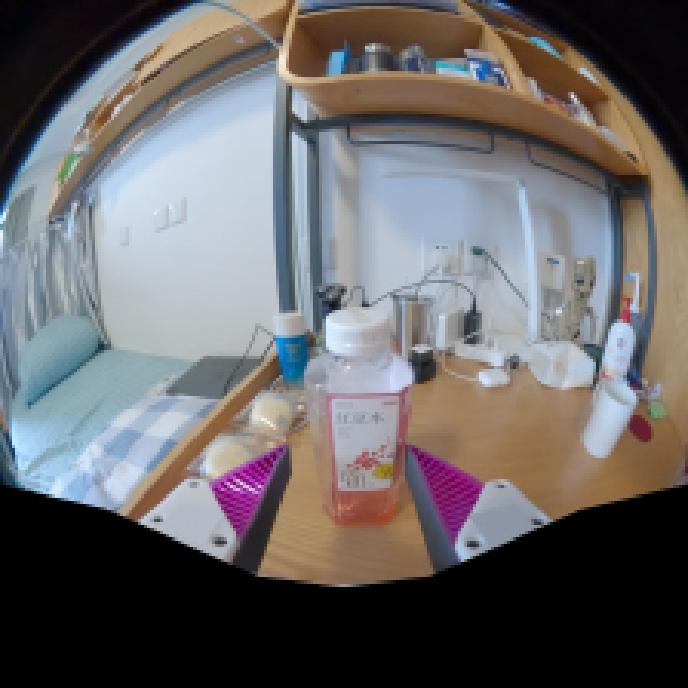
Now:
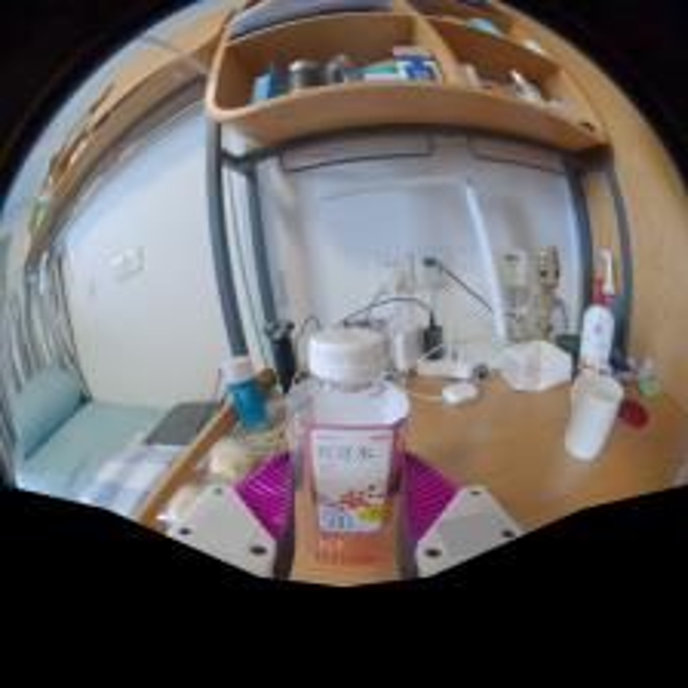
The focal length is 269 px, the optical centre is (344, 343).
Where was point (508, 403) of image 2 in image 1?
[534, 396]
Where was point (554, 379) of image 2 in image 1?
[577, 381]
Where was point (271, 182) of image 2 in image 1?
[332, 152]
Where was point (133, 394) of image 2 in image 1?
[159, 344]
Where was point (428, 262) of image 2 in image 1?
[476, 251]
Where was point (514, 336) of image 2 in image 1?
[545, 335]
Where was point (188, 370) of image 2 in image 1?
[223, 324]
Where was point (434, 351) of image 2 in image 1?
[472, 336]
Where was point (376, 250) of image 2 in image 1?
[428, 231]
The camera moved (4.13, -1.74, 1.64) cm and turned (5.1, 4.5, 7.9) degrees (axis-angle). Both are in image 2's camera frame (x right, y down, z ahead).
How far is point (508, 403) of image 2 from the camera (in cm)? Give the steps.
Match in image 1: (534, 396)
Lens distortion: too large to triangulate
Depth ≈ 36.7 cm
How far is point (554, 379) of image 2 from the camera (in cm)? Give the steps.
Match in image 1: (577, 381)
Lens distortion: too large to triangulate
Depth ≈ 36.4 cm
